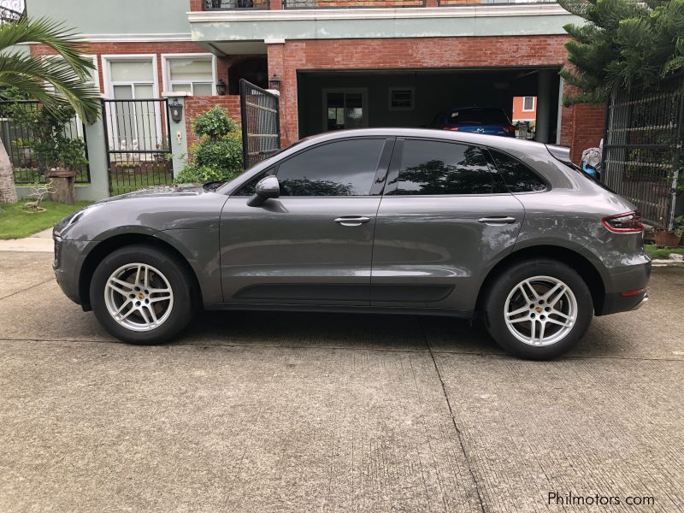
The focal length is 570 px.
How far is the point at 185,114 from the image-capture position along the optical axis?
12.0 metres

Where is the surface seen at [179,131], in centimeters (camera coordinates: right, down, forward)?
(-345, -265, 1209)

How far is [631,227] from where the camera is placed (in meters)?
4.21

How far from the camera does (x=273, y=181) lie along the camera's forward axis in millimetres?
4211

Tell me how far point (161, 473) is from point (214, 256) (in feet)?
6.13

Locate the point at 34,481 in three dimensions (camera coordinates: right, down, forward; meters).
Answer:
(-1.49, 1.09, 2.77)

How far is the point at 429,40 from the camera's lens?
1320 cm

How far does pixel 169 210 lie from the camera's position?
4.41 m

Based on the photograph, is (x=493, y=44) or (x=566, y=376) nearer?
(x=566, y=376)

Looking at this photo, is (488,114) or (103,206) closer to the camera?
(103,206)

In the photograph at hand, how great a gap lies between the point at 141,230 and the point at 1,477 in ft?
6.76

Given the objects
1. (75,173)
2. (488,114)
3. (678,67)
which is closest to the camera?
(678,67)

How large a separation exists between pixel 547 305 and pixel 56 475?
11.0ft

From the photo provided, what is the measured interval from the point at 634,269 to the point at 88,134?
1102 centimetres

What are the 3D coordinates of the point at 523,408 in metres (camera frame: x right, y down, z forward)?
(1.13, 0.94, 3.56)

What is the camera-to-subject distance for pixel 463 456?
9.90ft

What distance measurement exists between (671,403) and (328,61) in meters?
11.5

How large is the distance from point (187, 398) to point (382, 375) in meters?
1.33

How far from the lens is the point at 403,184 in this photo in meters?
4.36

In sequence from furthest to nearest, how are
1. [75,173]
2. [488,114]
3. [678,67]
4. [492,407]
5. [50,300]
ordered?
[488,114], [75,173], [678,67], [50,300], [492,407]

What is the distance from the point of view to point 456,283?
13.9ft

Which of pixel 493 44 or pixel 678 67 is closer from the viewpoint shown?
pixel 678 67

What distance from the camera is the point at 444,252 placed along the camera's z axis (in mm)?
4234
